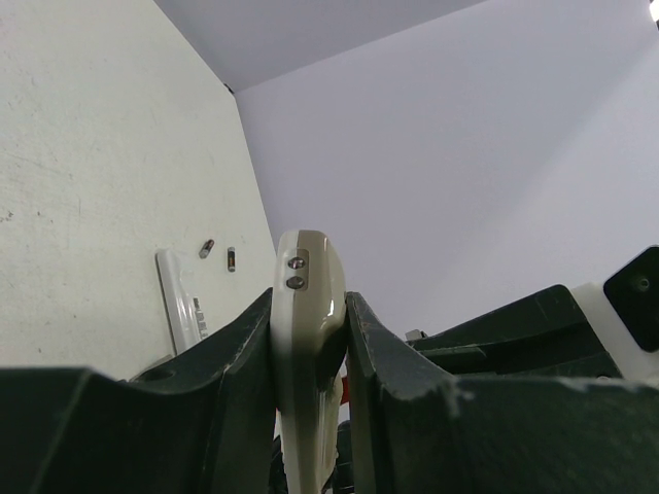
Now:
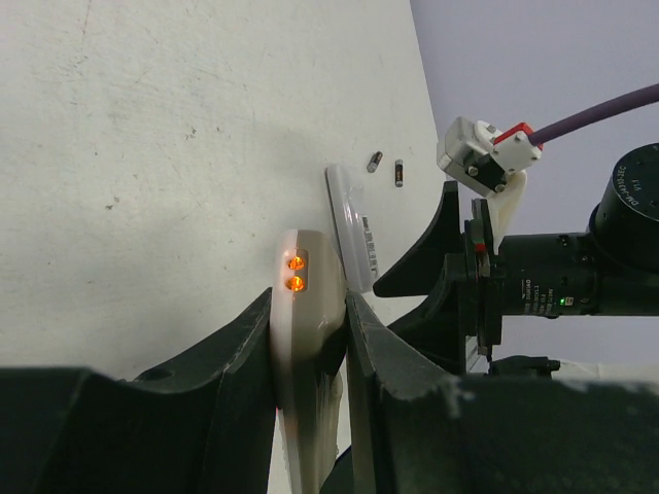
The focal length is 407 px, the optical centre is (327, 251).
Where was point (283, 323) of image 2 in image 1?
moved
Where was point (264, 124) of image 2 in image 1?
[90, 210]
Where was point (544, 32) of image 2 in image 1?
[347, 148]
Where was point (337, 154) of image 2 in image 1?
[168, 241]
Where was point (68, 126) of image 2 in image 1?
out of view
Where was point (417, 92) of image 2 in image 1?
[248, 188]
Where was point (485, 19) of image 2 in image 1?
[302, 133]
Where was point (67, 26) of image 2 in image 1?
out of view
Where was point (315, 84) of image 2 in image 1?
[146, 178]
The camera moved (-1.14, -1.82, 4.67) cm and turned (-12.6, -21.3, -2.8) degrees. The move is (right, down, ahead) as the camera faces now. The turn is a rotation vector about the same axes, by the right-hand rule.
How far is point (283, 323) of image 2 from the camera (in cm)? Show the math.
Same point in image 1: it moved, so can't triangulate
Depth ≈ 10.5 cm
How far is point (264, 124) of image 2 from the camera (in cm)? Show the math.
Same point in image 1: (90, 210)
Lens distortion: small
Corrected for the turn = (90, 210) rotated by (12.6, 21.3, 2.8) degrees = (261, 119)
Parallax in y = 119 − 124 = -5 px, too small to triangulate
Depth ≈ 33.6 cm
